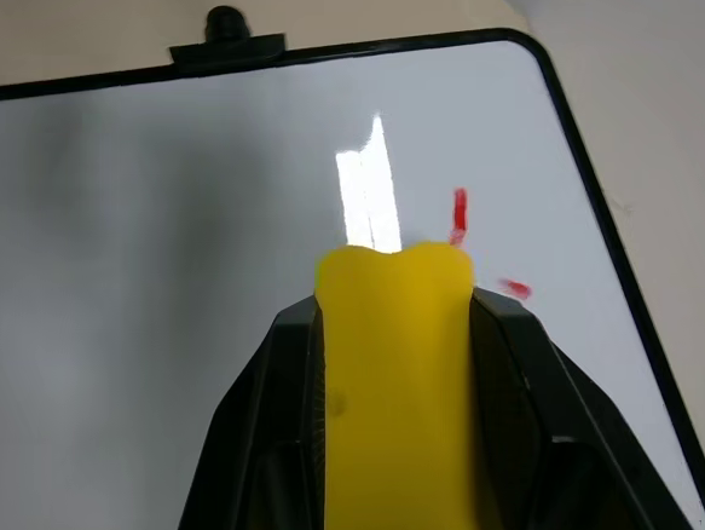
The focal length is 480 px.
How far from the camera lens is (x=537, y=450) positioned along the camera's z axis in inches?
2.50

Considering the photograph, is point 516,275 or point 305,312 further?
point 516,275

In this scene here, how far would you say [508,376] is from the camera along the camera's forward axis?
0.072m

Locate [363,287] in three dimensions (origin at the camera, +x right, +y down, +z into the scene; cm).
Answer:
(0.2, 0.4, 9.6)

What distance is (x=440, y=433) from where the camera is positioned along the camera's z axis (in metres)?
0.082

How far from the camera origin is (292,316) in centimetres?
8.9

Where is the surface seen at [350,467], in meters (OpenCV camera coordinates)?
(0.000, 0.034, 0.079)

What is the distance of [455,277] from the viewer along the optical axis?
98 millimetres

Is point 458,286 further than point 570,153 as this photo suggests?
No

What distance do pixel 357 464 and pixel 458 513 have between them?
0.018 metres

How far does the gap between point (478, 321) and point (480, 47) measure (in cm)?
10.2

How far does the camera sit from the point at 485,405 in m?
0.082

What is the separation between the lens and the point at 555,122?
0.470 ft

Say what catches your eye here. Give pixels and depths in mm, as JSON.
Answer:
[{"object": "eraser", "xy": [396, 378], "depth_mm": 87}]

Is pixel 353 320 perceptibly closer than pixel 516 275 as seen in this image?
Yes

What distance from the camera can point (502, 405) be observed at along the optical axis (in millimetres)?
74

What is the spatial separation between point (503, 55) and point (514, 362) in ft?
0.380

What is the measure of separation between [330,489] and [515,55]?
0.452 feet
